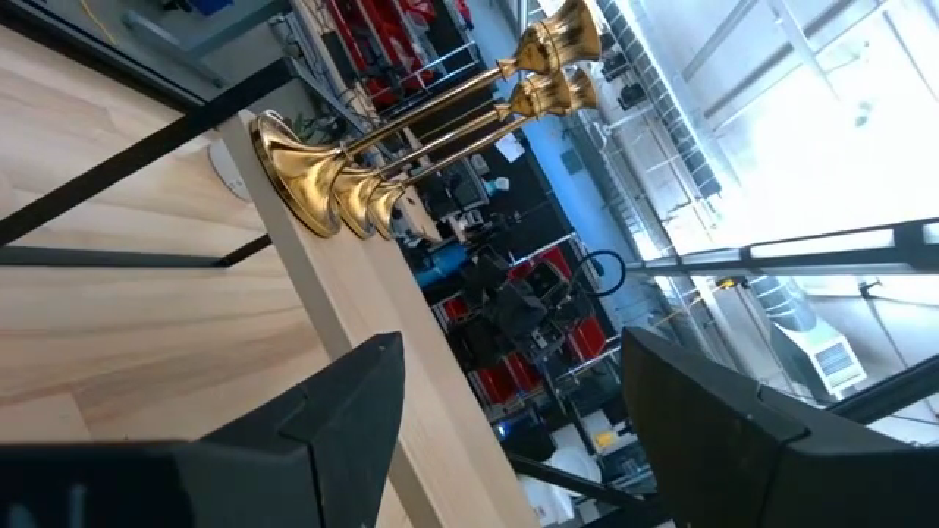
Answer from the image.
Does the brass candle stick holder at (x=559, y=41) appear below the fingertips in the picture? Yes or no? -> No.
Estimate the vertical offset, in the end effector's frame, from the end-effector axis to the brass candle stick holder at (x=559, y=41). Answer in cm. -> Up 8.0 centimeters.
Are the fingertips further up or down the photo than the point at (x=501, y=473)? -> Up.
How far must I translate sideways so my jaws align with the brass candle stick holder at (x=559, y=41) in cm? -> Right 3.0 centimeters.
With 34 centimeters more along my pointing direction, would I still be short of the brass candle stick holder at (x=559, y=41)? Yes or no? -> No.
